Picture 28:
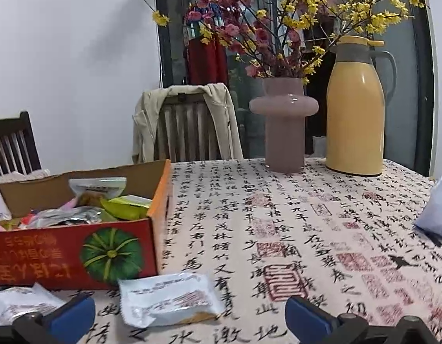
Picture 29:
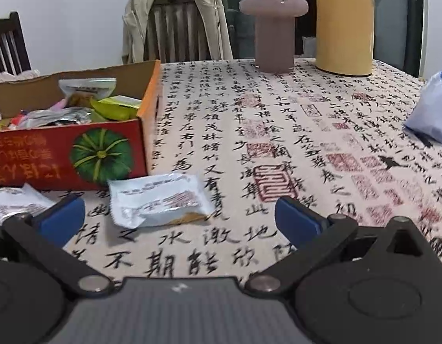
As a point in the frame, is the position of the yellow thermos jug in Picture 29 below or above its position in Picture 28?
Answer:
above
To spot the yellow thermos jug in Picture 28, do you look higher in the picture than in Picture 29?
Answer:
no
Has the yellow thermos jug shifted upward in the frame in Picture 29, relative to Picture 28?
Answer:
yes
